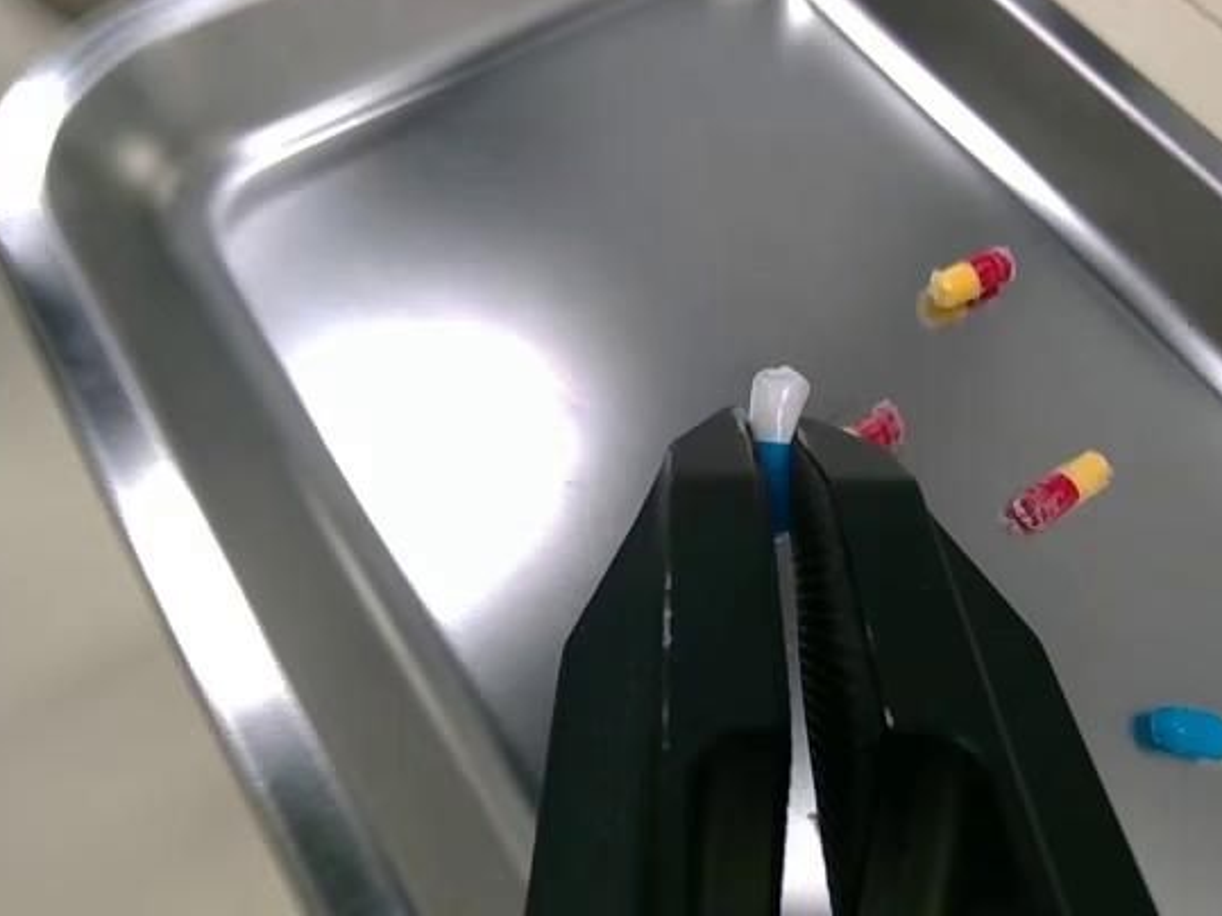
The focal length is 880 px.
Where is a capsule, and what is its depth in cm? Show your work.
Location: (1073, 484)
Edges: (1010, 525), (1106, 461)
Apparent size = √((1106 − 1010)² + (525 − 461)²) = 115 px
Physical size ≈ 2.4 cm
Distance from the camera = focal length × physical size / apparent size = 880 × 2.4 / 115 = 18.4 cm
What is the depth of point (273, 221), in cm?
18.9
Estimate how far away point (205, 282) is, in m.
0.177
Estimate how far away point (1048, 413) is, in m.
0.190
